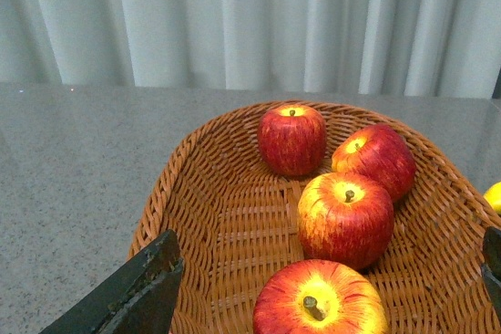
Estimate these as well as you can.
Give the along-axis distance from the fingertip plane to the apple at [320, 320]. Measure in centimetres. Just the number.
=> 3.4
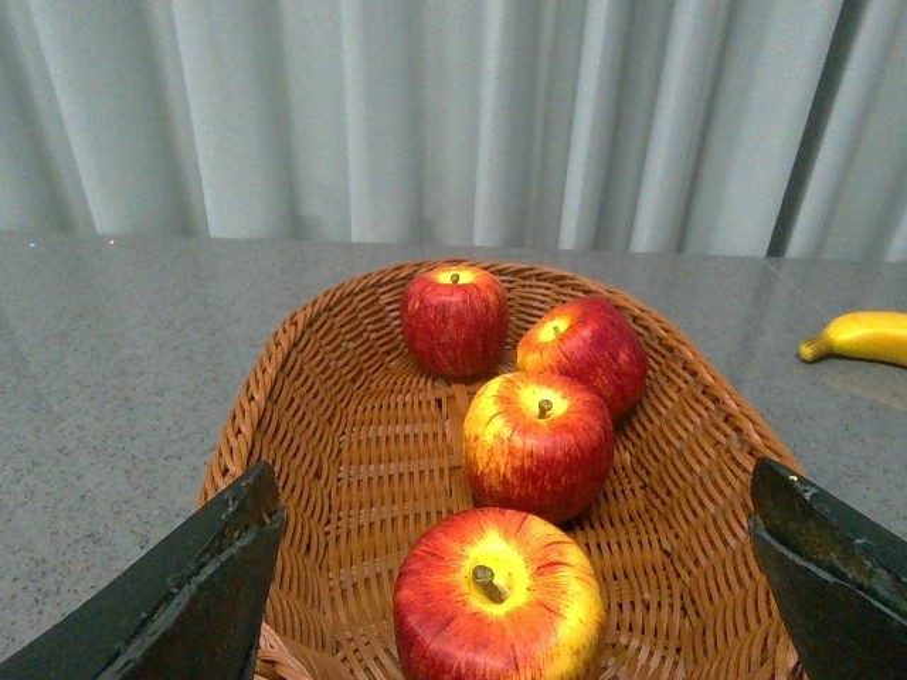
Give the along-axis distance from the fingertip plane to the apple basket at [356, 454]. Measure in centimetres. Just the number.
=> 16.8
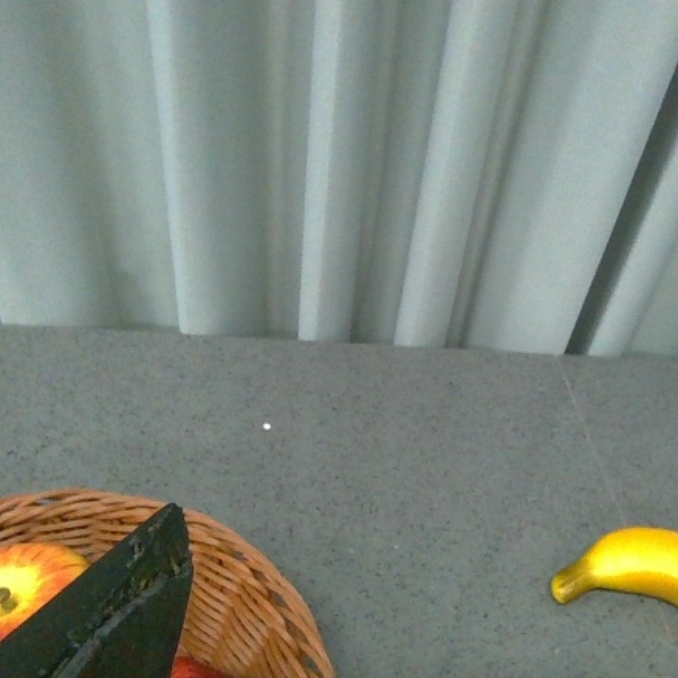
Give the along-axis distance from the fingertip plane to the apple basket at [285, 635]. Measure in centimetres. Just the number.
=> 9.5
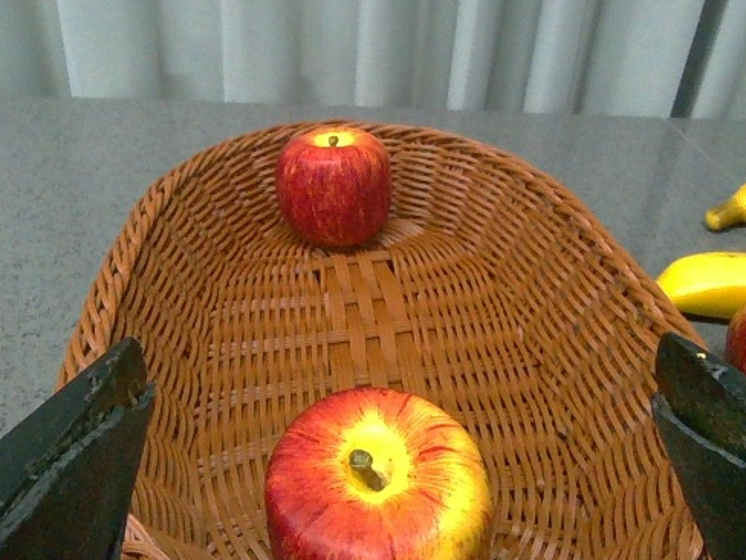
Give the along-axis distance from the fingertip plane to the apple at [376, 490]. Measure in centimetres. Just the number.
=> 3.4
